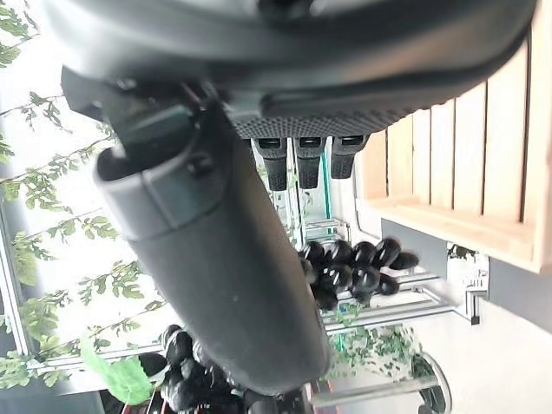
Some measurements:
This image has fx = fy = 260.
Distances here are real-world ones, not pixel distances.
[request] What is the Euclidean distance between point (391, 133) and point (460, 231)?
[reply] Around 30.1 centimetres
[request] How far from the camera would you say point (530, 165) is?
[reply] Around 37.7 centimetres
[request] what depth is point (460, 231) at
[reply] Around 40.8 centimetres
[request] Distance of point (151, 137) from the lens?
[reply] Around 5.3 centimetres
